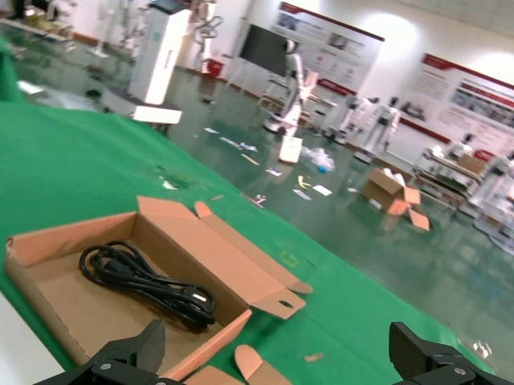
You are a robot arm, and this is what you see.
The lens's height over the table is 32 cm.
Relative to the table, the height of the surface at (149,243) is 2 cm.
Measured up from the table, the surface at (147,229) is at 3 cm.
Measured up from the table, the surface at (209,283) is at 4 cm.
